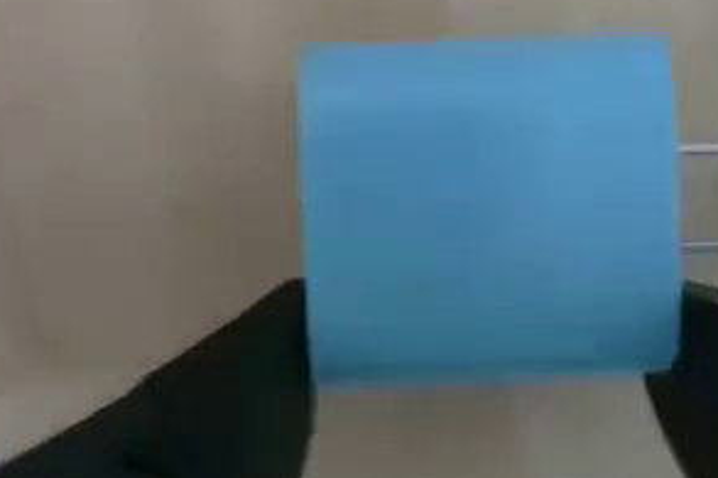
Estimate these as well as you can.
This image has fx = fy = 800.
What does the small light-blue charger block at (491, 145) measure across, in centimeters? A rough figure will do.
4
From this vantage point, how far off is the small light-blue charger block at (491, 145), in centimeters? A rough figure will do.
9
